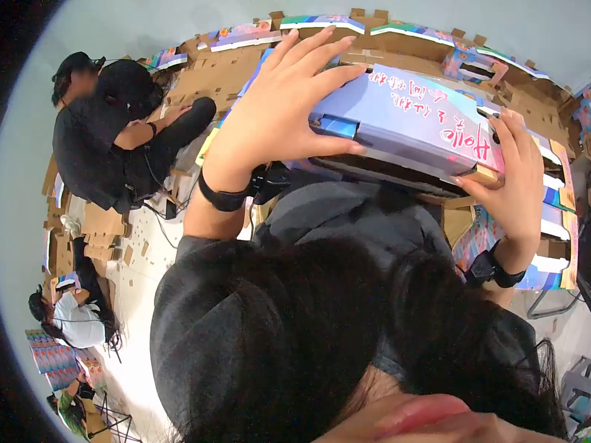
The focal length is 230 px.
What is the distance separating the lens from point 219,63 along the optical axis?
1200 millimetres

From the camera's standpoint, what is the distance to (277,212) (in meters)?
0.489

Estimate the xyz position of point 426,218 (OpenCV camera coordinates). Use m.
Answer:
(0.262, -0.006, 0.400)

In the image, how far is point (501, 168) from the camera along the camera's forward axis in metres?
0.172

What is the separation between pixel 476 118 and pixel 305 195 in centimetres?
34.2

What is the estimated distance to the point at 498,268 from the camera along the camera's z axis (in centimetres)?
20.2

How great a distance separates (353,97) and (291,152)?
0.288 ft

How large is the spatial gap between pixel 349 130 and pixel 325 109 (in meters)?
0.032

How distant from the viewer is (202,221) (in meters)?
0.271

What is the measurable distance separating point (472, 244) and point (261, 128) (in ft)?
2.154

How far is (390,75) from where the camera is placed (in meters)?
0.194

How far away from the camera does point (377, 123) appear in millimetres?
196

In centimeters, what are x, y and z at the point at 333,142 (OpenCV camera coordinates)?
(3.6, -7.8, 21.2)

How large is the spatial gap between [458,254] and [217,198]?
73.4 cm

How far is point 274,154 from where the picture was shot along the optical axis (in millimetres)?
194

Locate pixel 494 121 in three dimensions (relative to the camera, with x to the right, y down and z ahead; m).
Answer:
(0.228, -0.121, 0.168)

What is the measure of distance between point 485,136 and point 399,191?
0.816 feet

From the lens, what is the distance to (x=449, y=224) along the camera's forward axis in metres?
0.445
